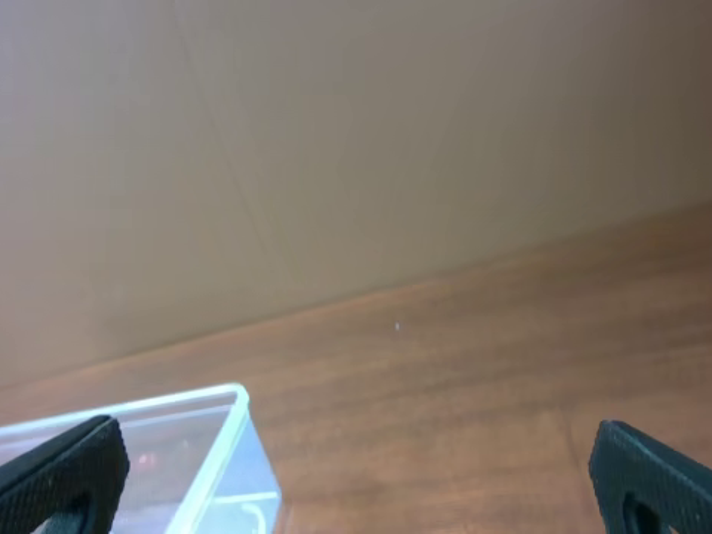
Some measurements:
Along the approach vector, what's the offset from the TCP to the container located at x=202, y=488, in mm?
Approximately 110 millimeters.

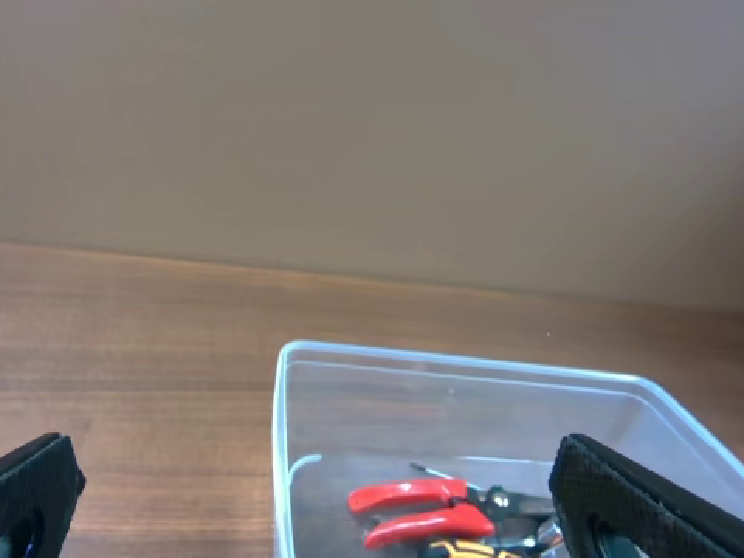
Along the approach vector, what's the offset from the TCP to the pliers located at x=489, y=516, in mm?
Approximately 173 millimeters.

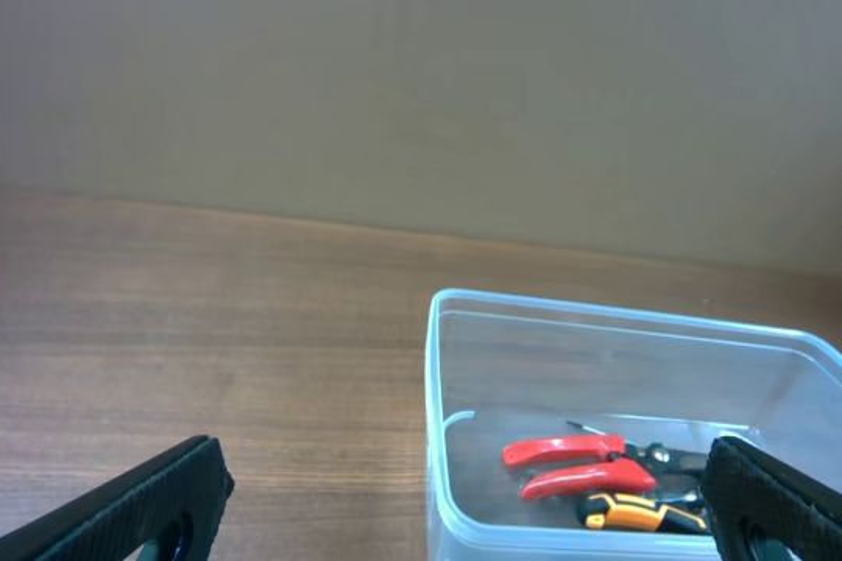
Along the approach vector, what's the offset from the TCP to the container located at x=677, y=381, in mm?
Approximately 261 millimeters.

